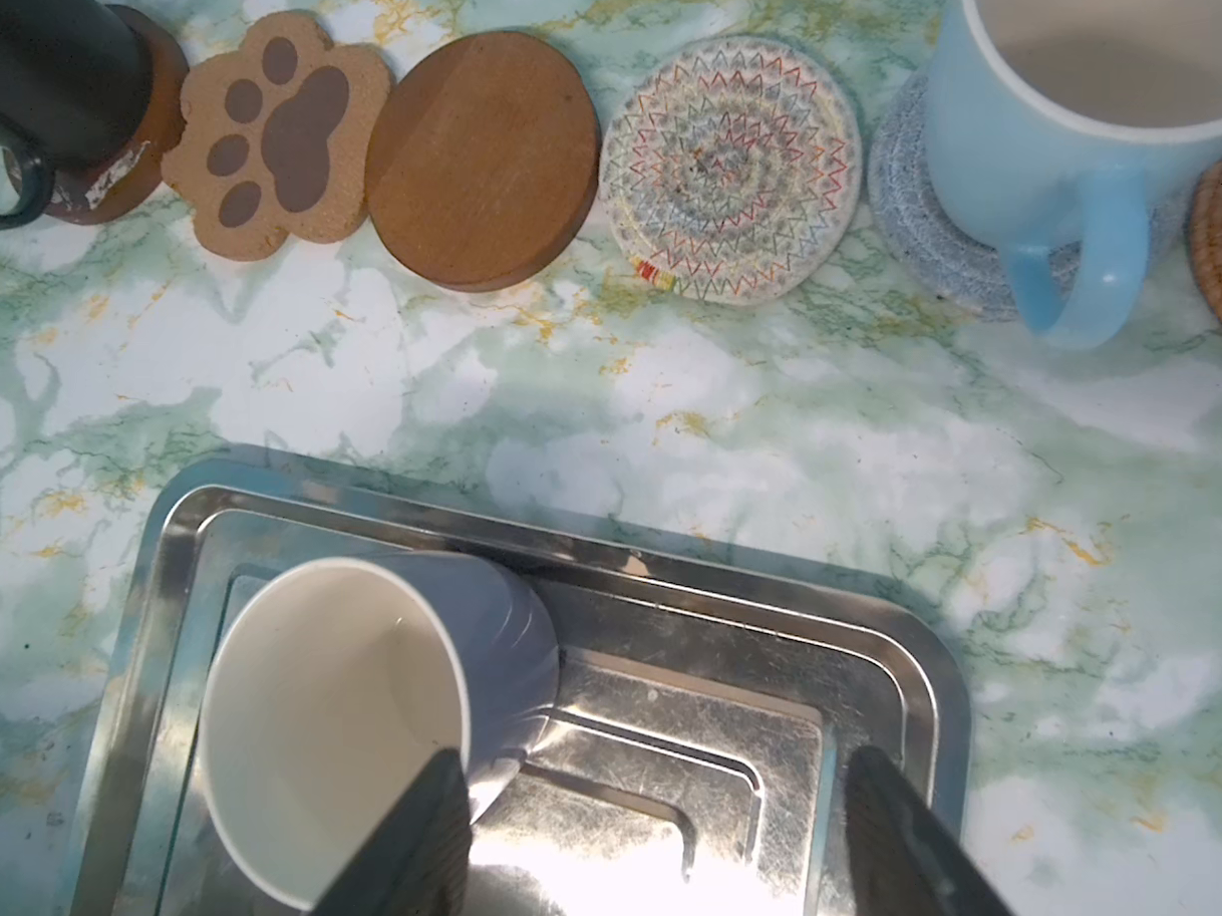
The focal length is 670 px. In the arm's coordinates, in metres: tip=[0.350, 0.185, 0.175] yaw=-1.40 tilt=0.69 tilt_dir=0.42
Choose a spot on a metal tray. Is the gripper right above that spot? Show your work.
Metal tray: pixel (656, 895)
Going straight down, the gripper lands at: (722, 640)
Gap right in the image ≈ -0.026 m
Gap up in the image ≈ -0.084 m
Image right, in the arm's axes = (cos(yaw), sin(yaw)) = (cos(-1.40), sin(-1.40)) = (0.170, -0.985)
Image up, in the arm's axes = (-sin(yaw), cos(yaw)) = (0.985, 0.170)
Move = gap right × image right + gap up × image up = -0.026 × (0.170, -0.985) + (-0.084) × (0.985, 0.170) = (-0.087, 0.011) m
Target = tip + move = (0.350, 0.185) + (-0.087, 0.011) = (0.263, 0.196) m
Distance to move = √((-0.087)² + 0.011²) = 0.088 m
Lined up (within 0.02 m)? 0.088 ≥ 0.02, so no
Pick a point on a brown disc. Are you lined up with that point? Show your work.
Brown disc: pixel (483, 159)
Going straight down, the gripper lands at: (722, 640)
Gap right in the image ≈ -0.101 m
Gap up in the image ≈ 0.186 m
Image right, in the arm's axes = (cos(yaw), sin(yaw)) = (cos(-1.40), sin(-1.40)) = (0.170, -0.985)
Image up, in the arm's axes = (-sin(yaw), cos(yaw)) = (0.985, 0.170)
Move = gap right × image right + gap up × image up = -0.101 × (0.170, -0.985) + 0.186 × (0.985, 0.170) = (0.166, 0.131) m
Target = tip + move = (0.350, 0.185) + (0.166, 0.131) = (0.516, 0.316) m
Distance to move = √(0.166² + 0.131²) = 0.211 m
Lined up (within 0.02 m)? 0.211 ≥ 0.02, so no
